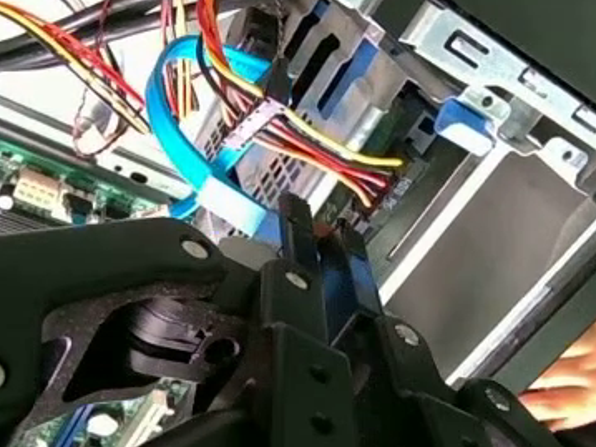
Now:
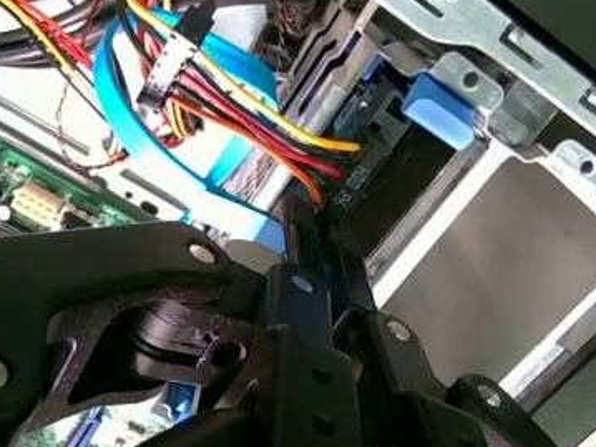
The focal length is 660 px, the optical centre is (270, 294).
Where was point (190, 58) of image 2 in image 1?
[278, 114]
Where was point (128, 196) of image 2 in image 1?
[118, 169]
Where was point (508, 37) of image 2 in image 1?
[524, 77]
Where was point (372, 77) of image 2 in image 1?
[398, 94]
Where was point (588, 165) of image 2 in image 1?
[568, 153]
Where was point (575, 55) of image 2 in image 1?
[569, 86]
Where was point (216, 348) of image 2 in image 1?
moved
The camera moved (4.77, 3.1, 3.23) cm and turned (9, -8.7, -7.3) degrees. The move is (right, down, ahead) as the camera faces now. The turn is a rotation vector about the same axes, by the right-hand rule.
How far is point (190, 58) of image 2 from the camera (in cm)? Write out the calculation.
Match in image 1: (278, 114)
Lens distortion: small
Without the rotation = (278, 114) rotated by (-9, 8.7, 7.3) degrees = (394, 228)
Disparity in x = 394 - 190 = 204 px
Pixels from centre = 394 - 270 = 124 px
Depth = (focal length · move right - pixels from centre · move ahead) / disparity = (660 · 4.77 - 124 · 3.23) / 204 = (3148.2 - 400.52) / 204 = 2747.68 / 204 = 13.5 cm
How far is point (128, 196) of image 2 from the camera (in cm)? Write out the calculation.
Match in image 1: (118, 169)
Lens distortion: small
Without the rotation = (118, 169) rotated by (-9, 8.7, 7.3) degrees = (232, 264)
Disparity in x = 232 - 128 = 104 px
Pixels from centre = 232 - 270 = -38 px
Depth = (focal length · move right - pixels from centre · move ahead) / disparity = (660 · 4.77 - (-38) · 3.23) / 104 = (3148.2 - (-122.74)) / 104 = 3270.94 / 104 = 31.5 cm
